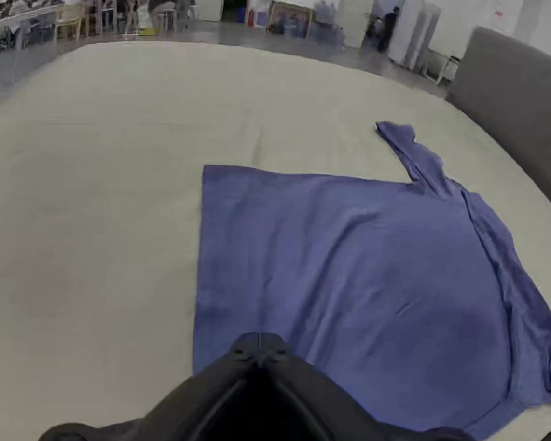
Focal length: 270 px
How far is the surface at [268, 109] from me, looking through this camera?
The surface at [268, 109] is at a depth of 59.4 centimeters.
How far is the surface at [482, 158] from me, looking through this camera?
The surface at [482, 158] is at a depth of 73.0 centimeters.
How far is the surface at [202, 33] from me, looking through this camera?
The surface at [202, 33] is at a depth of 414.4 centimeters.
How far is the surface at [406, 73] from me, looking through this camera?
The surface at [406, 73] is at a depth of 519.0 centimeters.
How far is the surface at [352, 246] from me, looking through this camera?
The surface at [352, 246] is at a depth of 33.8 centimeters.
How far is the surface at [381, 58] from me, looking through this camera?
The surface at [381, 58] is at a depth of 587.9 centimeters.
